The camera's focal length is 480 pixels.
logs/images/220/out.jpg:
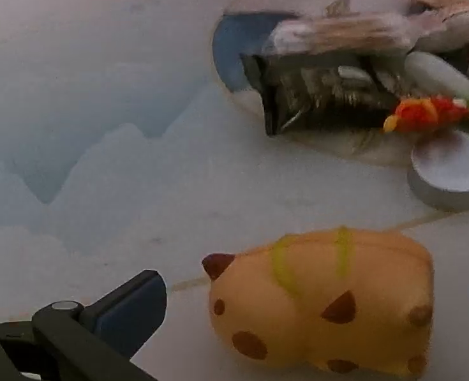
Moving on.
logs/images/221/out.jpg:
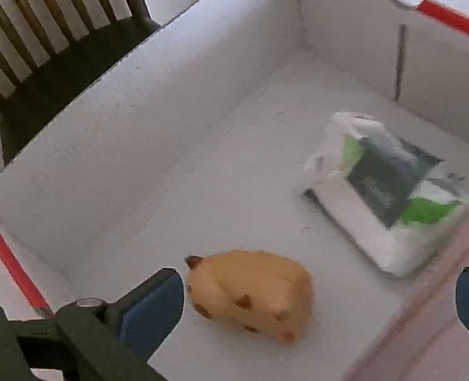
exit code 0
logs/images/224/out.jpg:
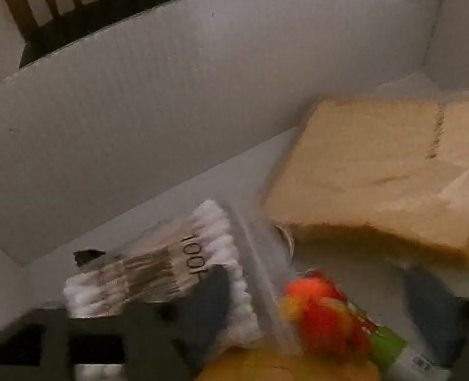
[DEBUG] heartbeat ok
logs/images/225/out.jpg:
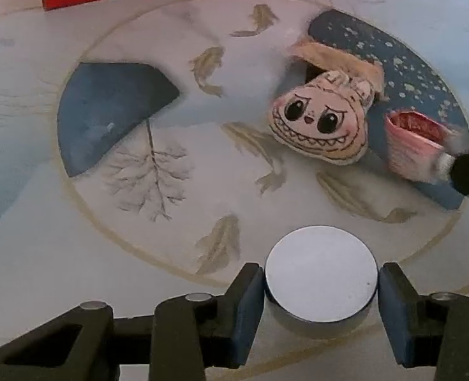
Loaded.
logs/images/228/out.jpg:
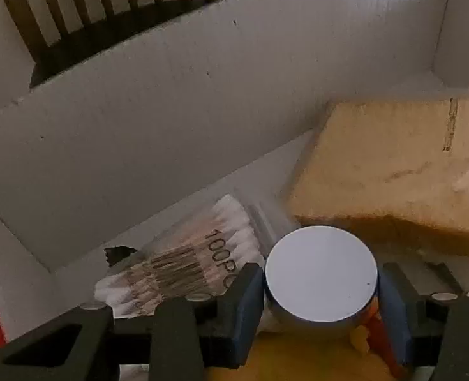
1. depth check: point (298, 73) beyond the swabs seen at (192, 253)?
Yep.
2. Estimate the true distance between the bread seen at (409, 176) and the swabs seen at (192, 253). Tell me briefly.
~0.09 m
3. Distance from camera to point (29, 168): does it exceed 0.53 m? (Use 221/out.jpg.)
Nope.
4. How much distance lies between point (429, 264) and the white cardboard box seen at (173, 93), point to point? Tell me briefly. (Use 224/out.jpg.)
My estimate is 0.12 m.
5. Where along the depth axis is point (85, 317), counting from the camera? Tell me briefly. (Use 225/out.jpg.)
0.10 m or so.
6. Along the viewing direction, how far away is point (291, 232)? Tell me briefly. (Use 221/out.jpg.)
The camera is 0.31 m from point (291, 232).
